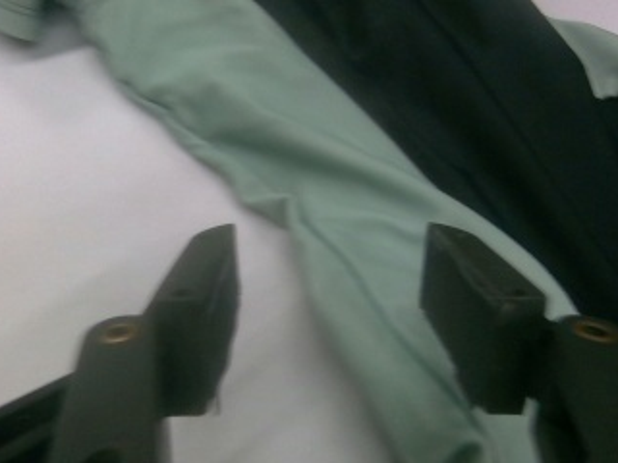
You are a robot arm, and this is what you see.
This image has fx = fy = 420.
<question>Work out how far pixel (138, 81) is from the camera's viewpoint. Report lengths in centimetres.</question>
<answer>~19.0 cm</answer>
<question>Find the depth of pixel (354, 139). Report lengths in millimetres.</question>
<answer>~179 mm</answer>
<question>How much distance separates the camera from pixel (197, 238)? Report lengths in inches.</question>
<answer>~3.7 in</answer>
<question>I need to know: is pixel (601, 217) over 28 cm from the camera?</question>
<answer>no</answer>
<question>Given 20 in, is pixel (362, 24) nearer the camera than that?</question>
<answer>yes</answer>
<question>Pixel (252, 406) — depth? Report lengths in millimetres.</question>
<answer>~130 mm</answer>
